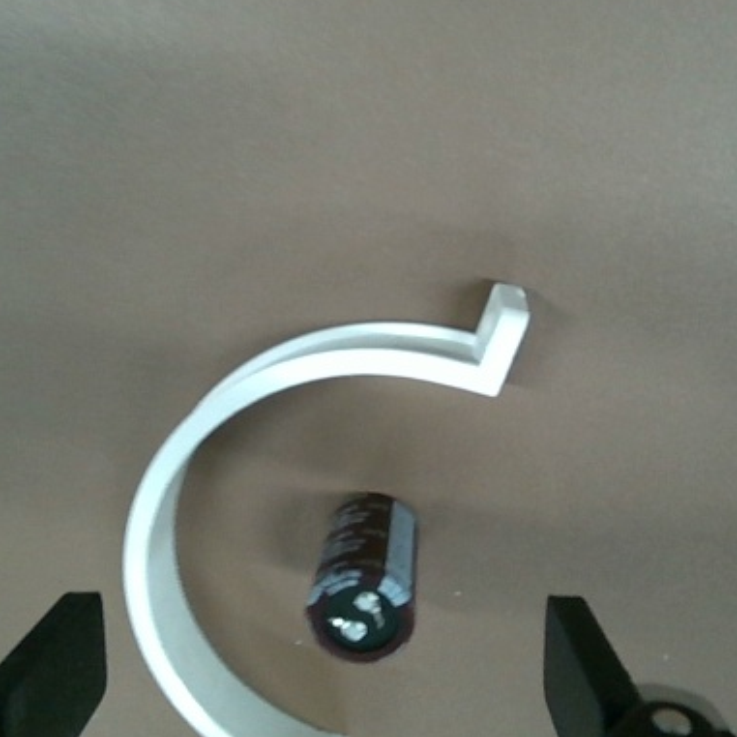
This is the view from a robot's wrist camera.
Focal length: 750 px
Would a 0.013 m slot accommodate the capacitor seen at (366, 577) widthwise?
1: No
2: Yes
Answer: 1
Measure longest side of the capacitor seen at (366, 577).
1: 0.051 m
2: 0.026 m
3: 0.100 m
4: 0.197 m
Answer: 1
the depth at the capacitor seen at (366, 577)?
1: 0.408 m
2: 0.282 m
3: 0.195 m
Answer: 3
